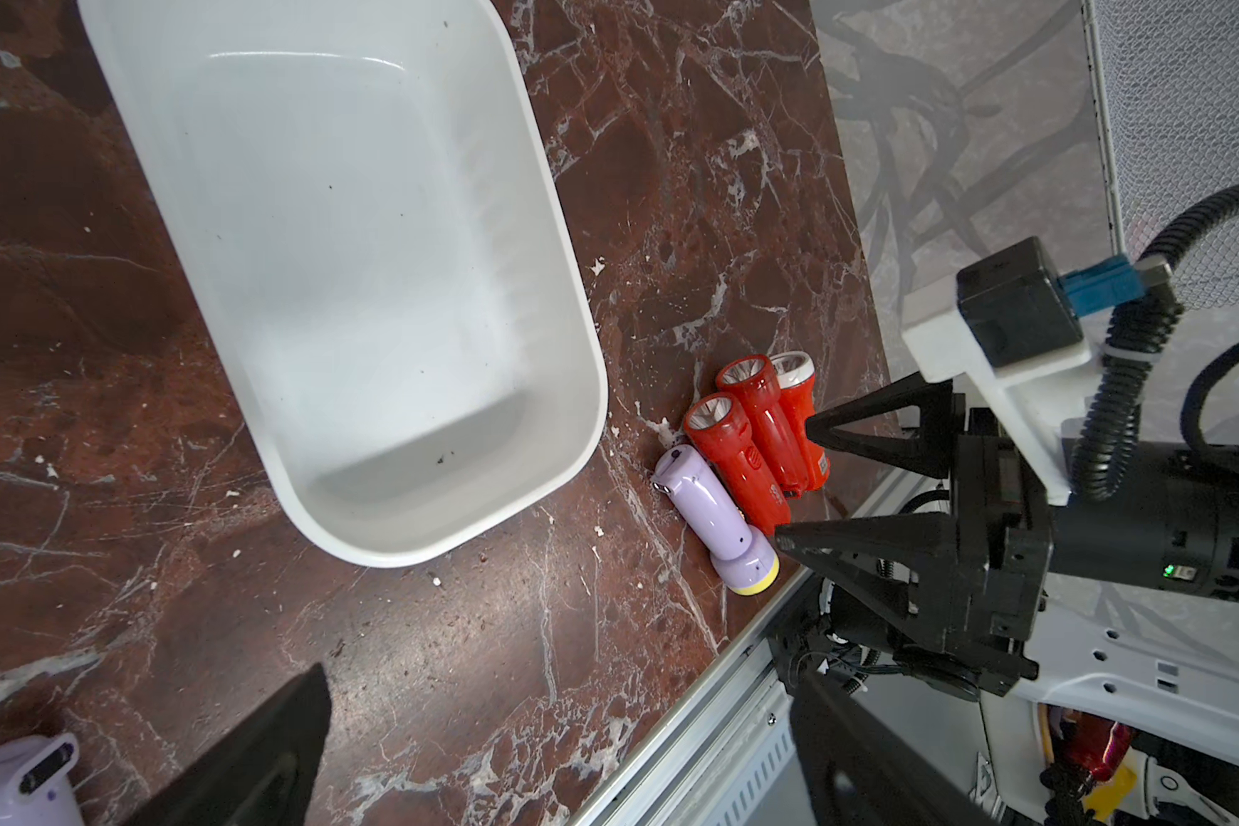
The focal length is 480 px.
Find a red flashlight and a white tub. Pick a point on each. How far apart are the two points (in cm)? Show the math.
Red flashlight: pixel (749, 381), depth: about 38.0 cm
White tub: pixel (331, 129), depth: about 24.7 cm
Offset across the image: about 29.0 cm
Depth offset = 38.0 - 24.7 = 13.3 cm
Straight-line distance = sqrt(offset across the image^2 + depth offset^2) = sqrt(29.0^2 + 13.3^2) = 31.9 cm
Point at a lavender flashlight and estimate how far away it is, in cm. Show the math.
Location: (744, 556)
Opposite edges: (666, 451), (765, 588)
Size in pixels = sqrt((765 - 666)^2 + (588 - 451)^2) = 169 px
Physical size: about 12.6 cm
Depth = focal length * physical size / size in pixels = 480 * 12.6 / 169 = 35.8 cm
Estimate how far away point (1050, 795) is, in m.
0.675
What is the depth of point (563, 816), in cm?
31.1
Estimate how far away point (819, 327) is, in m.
0.510
